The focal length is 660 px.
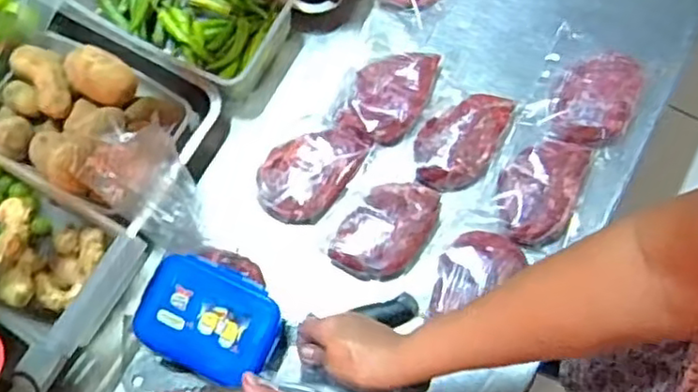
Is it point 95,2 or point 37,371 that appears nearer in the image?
point 37,371

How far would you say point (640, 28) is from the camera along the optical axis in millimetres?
810

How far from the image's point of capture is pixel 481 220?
732mm

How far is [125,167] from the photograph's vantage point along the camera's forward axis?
64.5cm

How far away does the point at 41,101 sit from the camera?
28.15 inches

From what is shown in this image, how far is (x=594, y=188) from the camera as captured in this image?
0.761 meters

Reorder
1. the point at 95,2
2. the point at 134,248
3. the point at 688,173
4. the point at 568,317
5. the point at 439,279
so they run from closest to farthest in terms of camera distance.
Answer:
1. the point at 568,317
2. the point at 134,248
3. the point at 439,279
4. the point at 95,2
5. the point at 688,173

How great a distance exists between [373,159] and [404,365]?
0.919 feet

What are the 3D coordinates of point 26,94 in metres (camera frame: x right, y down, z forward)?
(-0.361, -0.114, 0.735)

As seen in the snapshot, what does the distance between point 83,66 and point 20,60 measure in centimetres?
7.6

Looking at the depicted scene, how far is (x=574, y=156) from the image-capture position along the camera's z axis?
742 millimetres

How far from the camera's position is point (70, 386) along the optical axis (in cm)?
69.3

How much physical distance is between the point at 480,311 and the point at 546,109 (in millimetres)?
338

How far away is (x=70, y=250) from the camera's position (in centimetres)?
64.8

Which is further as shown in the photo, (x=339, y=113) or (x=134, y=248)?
(x=339, y=113)

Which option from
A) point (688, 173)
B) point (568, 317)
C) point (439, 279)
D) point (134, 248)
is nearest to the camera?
point (568, 317)

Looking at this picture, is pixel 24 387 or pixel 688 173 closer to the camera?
pixel 24 387

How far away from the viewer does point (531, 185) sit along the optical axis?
28.69 inches

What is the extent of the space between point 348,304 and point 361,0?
42.1cm

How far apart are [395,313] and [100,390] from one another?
32.6 centimetres

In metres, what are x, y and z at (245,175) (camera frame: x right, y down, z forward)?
(-0.165, -0.032, 1.043)

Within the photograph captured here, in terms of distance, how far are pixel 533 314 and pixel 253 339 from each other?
292 mm

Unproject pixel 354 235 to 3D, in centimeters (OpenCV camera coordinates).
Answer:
(0.6, 4.3, 71.6)
